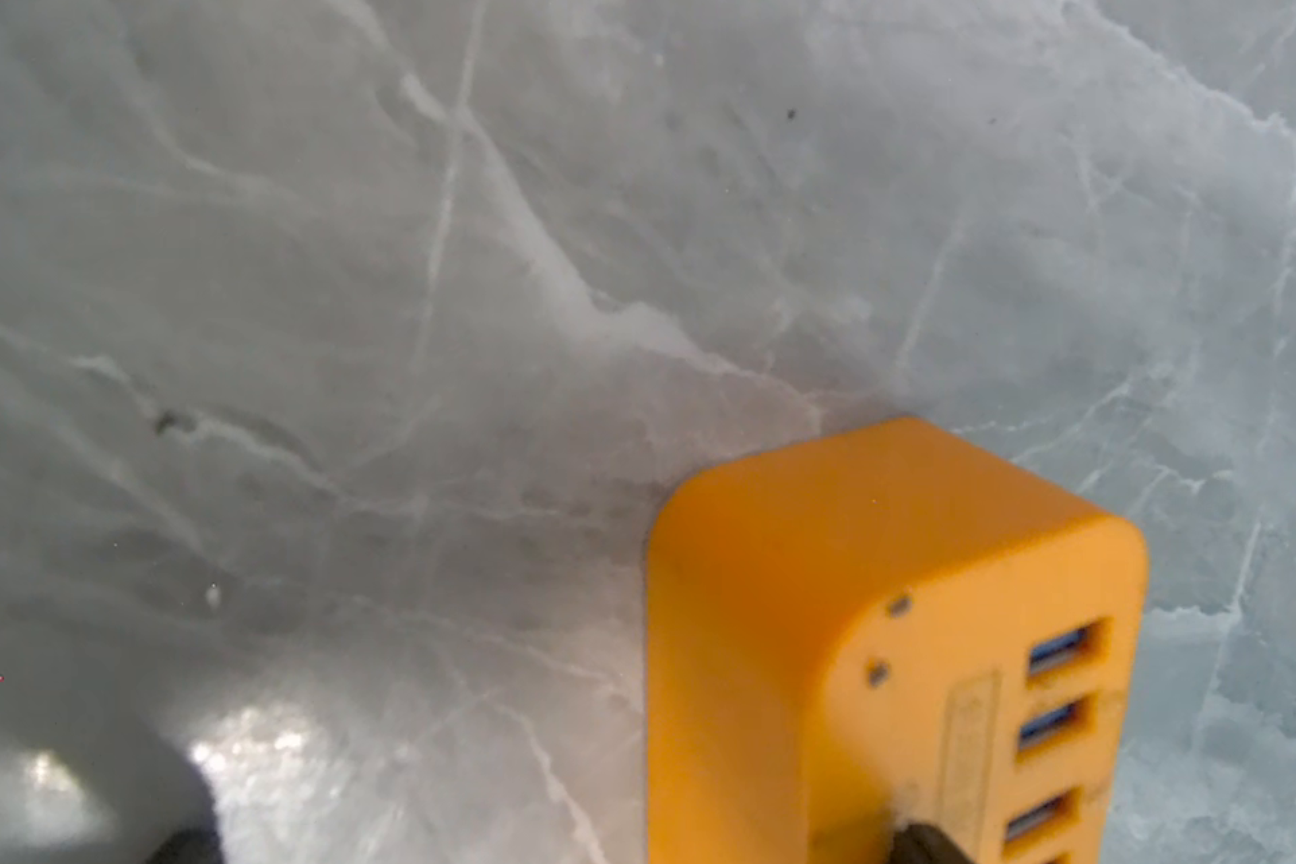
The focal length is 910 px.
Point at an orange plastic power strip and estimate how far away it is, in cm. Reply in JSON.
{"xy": [899, 604], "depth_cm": 8.7}
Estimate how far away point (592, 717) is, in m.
0.12
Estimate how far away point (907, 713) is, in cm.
9.1
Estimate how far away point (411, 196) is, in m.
0.09
